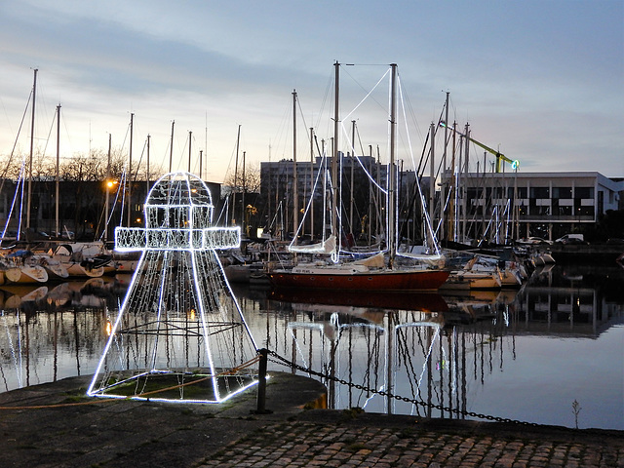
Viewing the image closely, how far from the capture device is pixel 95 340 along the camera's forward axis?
995 inches

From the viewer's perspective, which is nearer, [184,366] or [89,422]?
[89,422]

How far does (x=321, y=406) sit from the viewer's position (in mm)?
14531

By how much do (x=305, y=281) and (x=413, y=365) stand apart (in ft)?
80.8

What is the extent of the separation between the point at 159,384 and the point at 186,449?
486cm

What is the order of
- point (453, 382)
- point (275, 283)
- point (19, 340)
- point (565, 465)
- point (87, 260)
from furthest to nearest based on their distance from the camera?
point (87, 260)
point (275, 283)
point (19, 340)
point (453, 382)
point (565, 465)

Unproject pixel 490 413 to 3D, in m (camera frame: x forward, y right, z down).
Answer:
(16.52, 3.81, 3.83)

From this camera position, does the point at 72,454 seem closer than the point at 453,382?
Yes

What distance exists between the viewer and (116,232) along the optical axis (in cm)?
1535

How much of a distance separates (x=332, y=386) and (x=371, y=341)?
855 cm

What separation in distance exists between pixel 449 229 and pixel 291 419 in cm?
5095

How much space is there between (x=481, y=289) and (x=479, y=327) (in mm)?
18250

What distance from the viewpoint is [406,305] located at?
38.6m

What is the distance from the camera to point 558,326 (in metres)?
33.4

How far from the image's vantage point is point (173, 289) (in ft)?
162

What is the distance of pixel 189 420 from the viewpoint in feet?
41.8

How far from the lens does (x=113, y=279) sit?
56.2 m

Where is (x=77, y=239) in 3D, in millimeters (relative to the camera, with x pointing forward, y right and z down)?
(68875, -20811, 476)

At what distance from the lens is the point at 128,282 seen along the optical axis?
5319 centimetres

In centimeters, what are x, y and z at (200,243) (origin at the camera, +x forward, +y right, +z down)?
(1500, -216, 18)

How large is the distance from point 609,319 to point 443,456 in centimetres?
2819

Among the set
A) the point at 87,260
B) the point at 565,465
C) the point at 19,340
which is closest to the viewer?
the point at 565,465

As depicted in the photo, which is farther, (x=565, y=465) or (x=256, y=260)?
(x=256, y=260)
